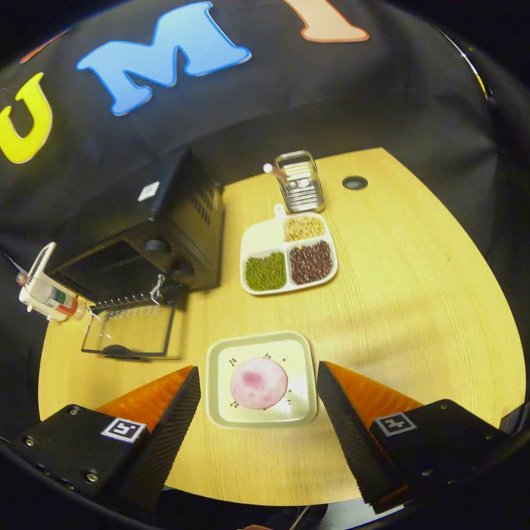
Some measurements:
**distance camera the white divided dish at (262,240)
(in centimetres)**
Somewhere near 40.8 centimetres.

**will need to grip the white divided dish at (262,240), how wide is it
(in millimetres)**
I'd put it at 157 millimetres.

